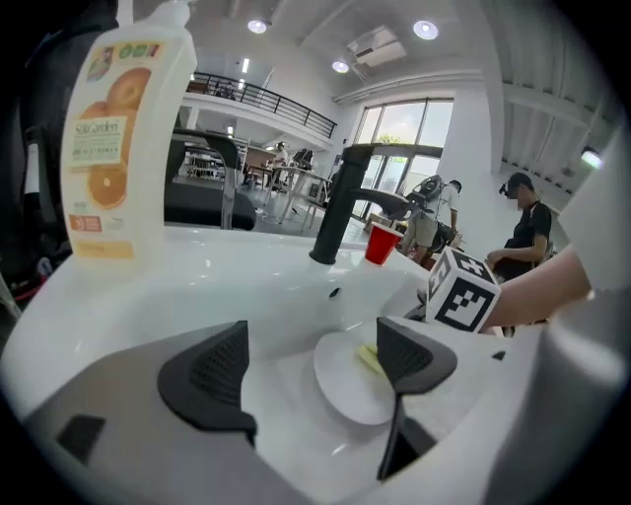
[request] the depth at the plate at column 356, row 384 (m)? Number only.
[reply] 0.181
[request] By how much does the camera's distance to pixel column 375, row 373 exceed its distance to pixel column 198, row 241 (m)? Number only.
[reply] 0.034
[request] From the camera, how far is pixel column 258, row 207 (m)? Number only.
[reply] 2.439
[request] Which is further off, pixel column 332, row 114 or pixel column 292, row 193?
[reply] pixel column 332, row 114
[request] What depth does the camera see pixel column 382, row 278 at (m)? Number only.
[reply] 0.293
